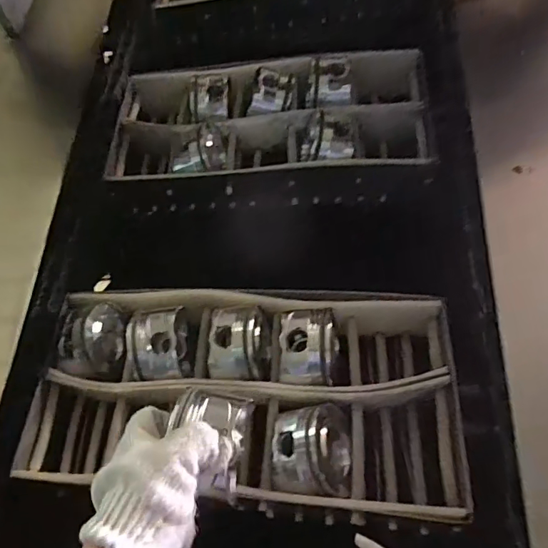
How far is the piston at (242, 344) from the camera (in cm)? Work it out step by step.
Endpoints: (240, 307), (240, 380)
Real size ≈ 7.6 cm
Apparent size = 380 − 307 = 73 px
Focal length ≈ 490 px
Depth = focal length × real size / apparent size = 490 × 7.6 / 73 = 51.0 cm
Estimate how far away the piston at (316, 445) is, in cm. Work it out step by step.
Endpoints: (312, 405), (312, 495)
Real size ≈ 8.4 cm
Apparent size = 495 − 405 = 90 px
Depth = focal length × real size / apparent size = 490 × 8.4 / 90 = 45.7 cm
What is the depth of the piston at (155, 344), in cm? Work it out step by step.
Endpoints: (160, 309), (160, 380)
Real size ≈ 7.8 cm
Apparent size = 380 − 309 = 71 px
Depth = focal length × real size / apparent size = 490 × 7.8 / 71 = 53.8 cm
